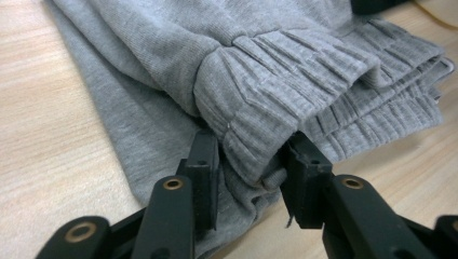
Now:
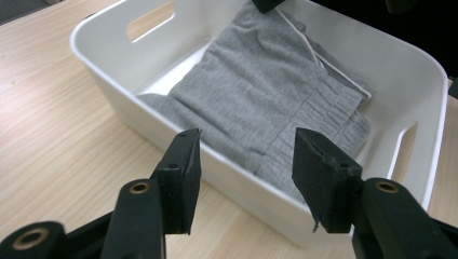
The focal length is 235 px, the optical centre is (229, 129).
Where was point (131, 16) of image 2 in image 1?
out of view
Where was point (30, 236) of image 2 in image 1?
on the gripper
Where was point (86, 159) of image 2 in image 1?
out of view
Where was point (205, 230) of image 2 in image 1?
out of view
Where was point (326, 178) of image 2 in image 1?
on the gripper
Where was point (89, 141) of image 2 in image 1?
out of view
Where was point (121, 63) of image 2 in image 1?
out of view
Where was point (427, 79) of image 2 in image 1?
out of view
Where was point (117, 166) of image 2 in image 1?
out of view
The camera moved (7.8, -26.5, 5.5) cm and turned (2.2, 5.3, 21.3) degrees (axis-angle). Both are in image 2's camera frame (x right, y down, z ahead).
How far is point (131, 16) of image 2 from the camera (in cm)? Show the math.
In image 1: out of view, so can't triangulate
Depth by eye ≈ 22.7 cm
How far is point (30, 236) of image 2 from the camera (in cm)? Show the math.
In image 1: it moves with the camera, so can't triangulate
Depth by eye ≈ 5.5 cm
